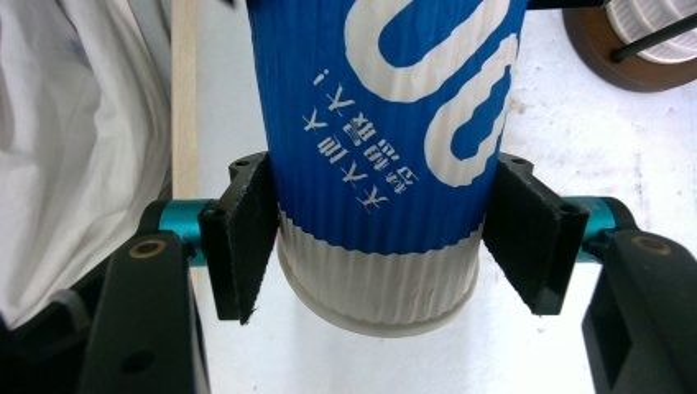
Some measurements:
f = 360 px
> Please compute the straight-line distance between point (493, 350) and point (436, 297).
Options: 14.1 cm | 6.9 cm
14.1 cm
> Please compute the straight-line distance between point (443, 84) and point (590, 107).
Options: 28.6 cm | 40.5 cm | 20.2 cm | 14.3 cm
20.2 cm
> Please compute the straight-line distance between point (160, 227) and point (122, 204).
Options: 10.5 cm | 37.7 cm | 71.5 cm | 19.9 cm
19.9 cm
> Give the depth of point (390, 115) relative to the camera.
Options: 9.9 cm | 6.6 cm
6.6 cm
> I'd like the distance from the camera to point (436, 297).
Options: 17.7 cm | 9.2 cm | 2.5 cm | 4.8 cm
9.2 cm
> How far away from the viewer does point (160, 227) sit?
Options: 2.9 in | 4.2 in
2.9 in
